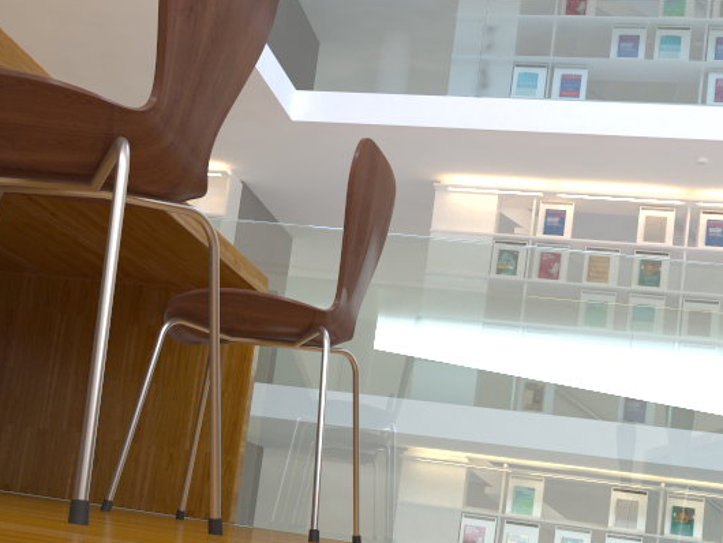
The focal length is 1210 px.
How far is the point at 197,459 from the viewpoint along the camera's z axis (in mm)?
2858

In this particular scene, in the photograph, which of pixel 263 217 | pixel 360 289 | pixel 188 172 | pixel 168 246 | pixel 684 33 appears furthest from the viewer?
pixel 263 217

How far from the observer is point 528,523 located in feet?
9.42

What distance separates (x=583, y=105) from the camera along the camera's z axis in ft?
26.7

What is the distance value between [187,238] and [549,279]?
38.9 inches

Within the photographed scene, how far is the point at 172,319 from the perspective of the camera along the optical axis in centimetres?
210

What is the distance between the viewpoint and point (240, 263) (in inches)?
107

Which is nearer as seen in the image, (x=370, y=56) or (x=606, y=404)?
(x=606, y=404)

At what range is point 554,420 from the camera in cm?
292

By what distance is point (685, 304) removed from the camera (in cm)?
295

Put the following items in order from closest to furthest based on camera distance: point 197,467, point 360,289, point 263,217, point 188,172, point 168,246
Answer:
point 188,172 → point 360,289 → point 168,246 → point 197,467 → point 263,217

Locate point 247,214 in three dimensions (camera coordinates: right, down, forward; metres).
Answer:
(-0.97, -0.48, 10.28)

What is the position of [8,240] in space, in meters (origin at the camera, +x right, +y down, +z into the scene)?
(-0.79, -0.07, 2.67)

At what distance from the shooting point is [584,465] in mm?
2889

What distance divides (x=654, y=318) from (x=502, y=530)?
2.02 ft

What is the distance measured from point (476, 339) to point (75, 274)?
1.00 metres

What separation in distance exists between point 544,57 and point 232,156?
2508 mm

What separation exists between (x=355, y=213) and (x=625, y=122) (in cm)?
627

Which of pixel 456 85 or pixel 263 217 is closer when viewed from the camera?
pixel 456 85

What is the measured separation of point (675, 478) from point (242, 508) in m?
1.02

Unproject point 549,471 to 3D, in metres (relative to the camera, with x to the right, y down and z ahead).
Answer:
(0.44, 0.47, 2.89)

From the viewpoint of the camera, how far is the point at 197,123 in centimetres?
129

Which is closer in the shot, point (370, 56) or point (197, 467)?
point (197, 467)
